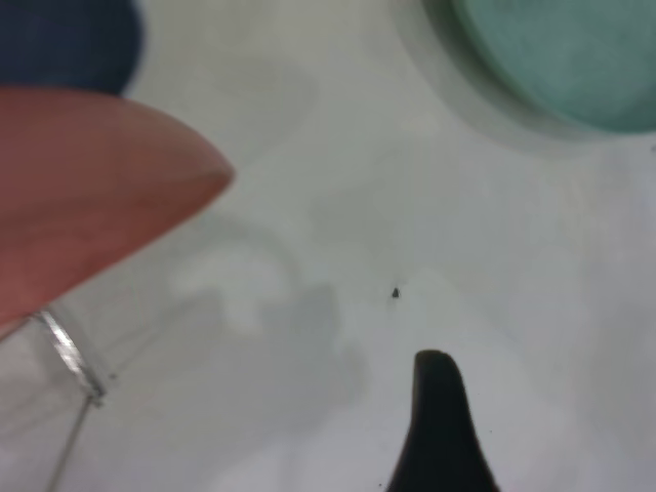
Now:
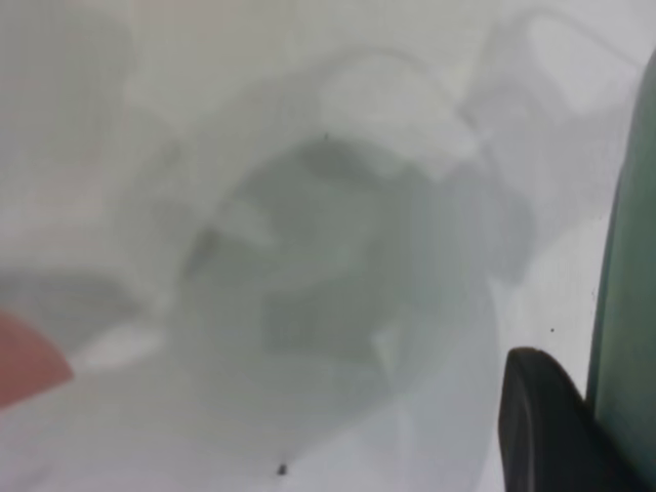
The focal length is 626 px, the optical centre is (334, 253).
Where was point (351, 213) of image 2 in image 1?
[428, 64]
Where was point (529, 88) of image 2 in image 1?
out of view
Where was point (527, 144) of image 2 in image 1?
out of view
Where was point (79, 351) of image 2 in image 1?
[200, 214]
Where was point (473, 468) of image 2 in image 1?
[562, 299]
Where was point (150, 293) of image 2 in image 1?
[252, 159]
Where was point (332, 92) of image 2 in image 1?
out of view
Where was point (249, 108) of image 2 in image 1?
out of view
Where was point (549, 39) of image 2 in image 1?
out of view
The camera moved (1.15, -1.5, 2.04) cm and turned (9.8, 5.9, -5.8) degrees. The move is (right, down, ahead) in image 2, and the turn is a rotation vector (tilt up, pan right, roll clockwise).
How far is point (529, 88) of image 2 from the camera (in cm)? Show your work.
In image 1: out of view, so can't triangulate
Depth by eye ≈ 35.1 cm
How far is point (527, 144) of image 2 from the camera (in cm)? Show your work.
In image 1: out of view, so can't triangulate
Depth by eye ≈ 34.7 cm
